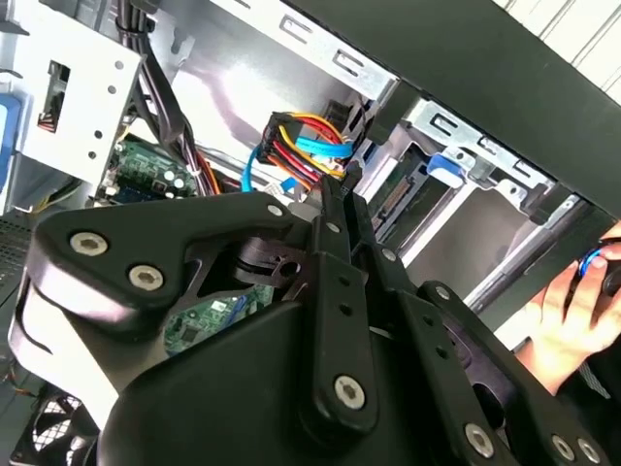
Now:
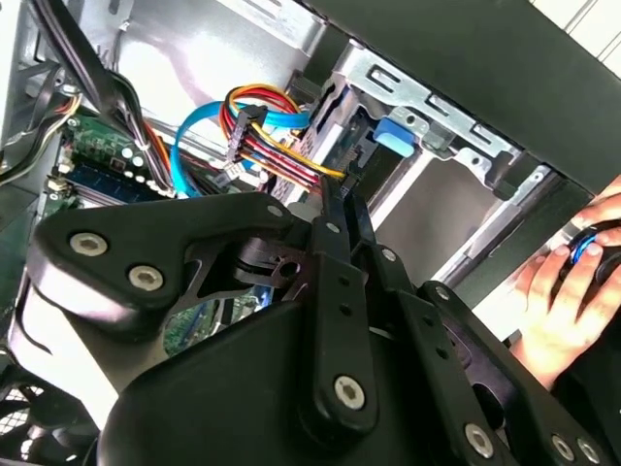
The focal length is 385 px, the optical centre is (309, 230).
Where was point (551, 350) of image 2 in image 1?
[562, 356]
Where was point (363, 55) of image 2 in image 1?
[428, 106]
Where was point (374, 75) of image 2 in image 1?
[436, 122]
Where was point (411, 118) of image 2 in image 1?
[461, 155]
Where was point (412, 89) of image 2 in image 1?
[467, 133]
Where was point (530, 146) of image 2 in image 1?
[562, 178]
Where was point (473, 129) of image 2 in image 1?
[516, 165]
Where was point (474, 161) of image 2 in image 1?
[512, 191]
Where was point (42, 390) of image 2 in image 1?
[79, 403]
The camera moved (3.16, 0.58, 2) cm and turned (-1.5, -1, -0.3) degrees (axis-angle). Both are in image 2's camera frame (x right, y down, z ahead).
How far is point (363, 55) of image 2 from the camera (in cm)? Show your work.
Same point in image 1: (428, 106)
Lens distortion: small
Corrected for the turn = (428, 106) rotated by (1.5, 1, 0.3) degrees = (437, 95)
Parallax in x = 437 − 363 = 74 px
Pixels from centre = 437 − 309 = 128 px
Depth = (focal length × move right − pixels from centre × move ahead) / parallax = (385 × 3.16 − 128 × 2) / 74 = (1216.6 − 256) / 74 = 960.6 / 74 = 13.0 cm
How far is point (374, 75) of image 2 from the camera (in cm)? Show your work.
Same point in image 1: (436, 122)
Lens distortion: small
Corrected for the turn = (436, 122) rotated by (1.5, 1, 0.3) degrees = (445, 111)
Parallax in x = 445 − 374 = 71 px
Pixels from centre = 445 − 309 = 136 px
Depth = (focal length × move right − pixels from centre × move ahead) / parallax = (385 × 3.16 − 136 × 2) / 71 = (1216.6 − 272) / 71 = 944.6 / 71 = 13.3 cm
